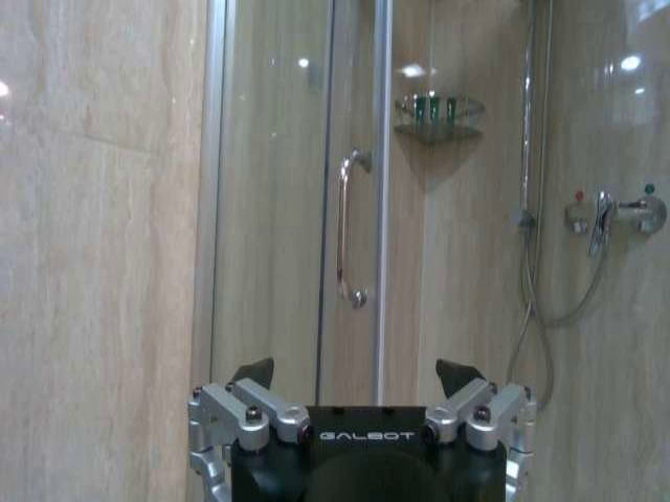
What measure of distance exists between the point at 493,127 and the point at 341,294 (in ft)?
3.056

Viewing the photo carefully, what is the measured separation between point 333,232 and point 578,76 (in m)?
0.921

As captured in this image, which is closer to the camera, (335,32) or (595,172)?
(335,32)

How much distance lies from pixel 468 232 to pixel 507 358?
33.2 cm

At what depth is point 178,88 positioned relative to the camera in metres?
0.712

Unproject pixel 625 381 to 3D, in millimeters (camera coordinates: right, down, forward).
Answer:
(730, 242, 851)

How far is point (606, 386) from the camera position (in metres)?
0.877

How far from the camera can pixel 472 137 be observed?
3.899 feet

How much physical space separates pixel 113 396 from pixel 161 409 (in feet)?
0.299

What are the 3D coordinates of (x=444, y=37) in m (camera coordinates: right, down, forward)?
(0.411, -0.615, 1.287)

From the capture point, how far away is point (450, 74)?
126.4 cm

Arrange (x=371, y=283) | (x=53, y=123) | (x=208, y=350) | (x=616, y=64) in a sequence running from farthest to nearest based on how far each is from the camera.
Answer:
(x=616, y=64) > (x=208, y=350) > (x=53, y=123) > (x=371, y=283)

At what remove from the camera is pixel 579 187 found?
94.4cm

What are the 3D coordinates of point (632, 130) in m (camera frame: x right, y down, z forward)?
(0.759, -0.236, 0.866)

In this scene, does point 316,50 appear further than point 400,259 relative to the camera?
No

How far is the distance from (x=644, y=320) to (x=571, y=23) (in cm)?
64.4

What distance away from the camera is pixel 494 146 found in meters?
1.130

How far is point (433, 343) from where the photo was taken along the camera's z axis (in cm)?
123.9

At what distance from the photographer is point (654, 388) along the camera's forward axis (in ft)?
2.671

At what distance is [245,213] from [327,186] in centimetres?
24.7

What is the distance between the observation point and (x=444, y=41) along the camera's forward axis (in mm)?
1286

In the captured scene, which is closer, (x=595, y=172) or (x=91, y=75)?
(x=91, y=75)

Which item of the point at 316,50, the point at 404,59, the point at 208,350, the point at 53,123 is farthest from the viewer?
the point at 404,59
